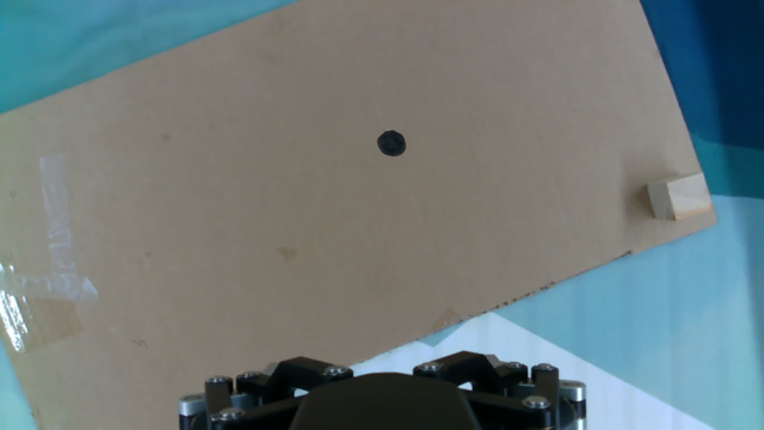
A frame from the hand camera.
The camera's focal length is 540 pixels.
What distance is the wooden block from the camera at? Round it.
Approximately 0.42 m

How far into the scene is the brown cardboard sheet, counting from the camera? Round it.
Approximately 0.44 m

